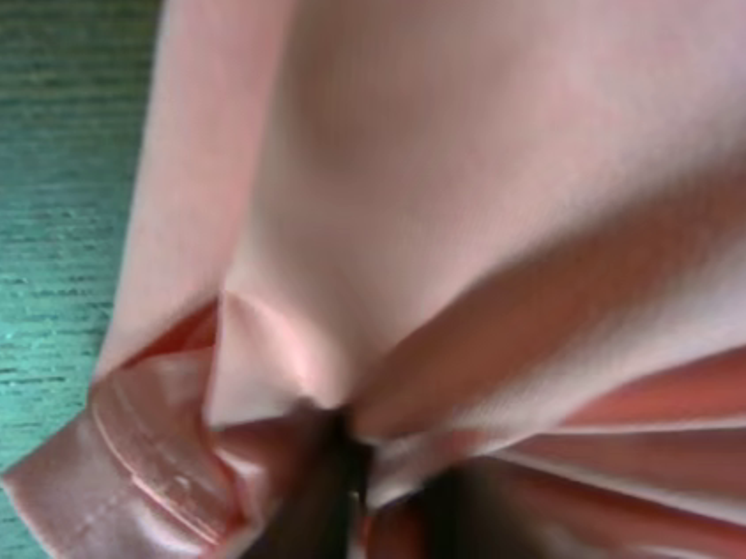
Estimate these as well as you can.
How far into the scene is the pink fabric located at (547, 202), counting from the camera? Answer: ~0.077 m
If I want the fingers aimed exactly at the pink fabric, how do I shift them without going forward? Answer: right 0.021 m, up 0.043 m
